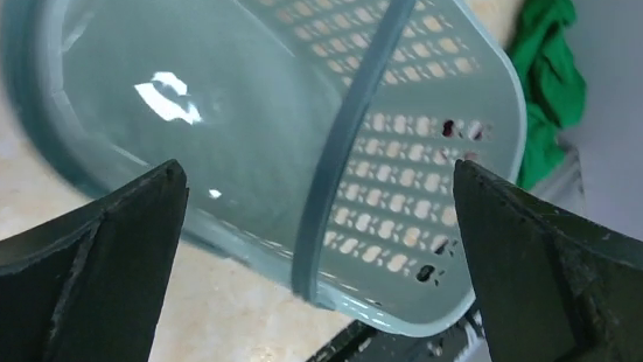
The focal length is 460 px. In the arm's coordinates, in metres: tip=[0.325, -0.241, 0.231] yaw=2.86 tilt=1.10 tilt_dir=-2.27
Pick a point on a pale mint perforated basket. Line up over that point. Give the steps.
Pale mint perforated basket: pixel (209, 8)
Where the gripper would land: (132, 160)
Gap right in the image ~ 0.052 m
Gap up in the image ~ 0.117 m
Image right, in the arm's axes = (cos(yaw), sin(yaw)) = (cos(2.86), sin(2.86)) = (-0.961, 0.278)
Image up, in the arm's axes = (-sin(yaw), cos(yaw)) = (-0.278, -0.961)
Move = gap right * image right + gap up * image up = 0.052 * (-0.961, 0.278) + 0.117 * (-0.278, -0.961) = (-0.082, -0.098) m
New position = tip + move = (0.325, -0.241) + (-0.082, -0.098) = (0.243, -0.339) m
Length of the move = sqrt((-0.082)**2 + (-0.098)**2) = 0.128 m
Lined up before moving (within 0.02 m)? 0.128 >= 0.02, so no
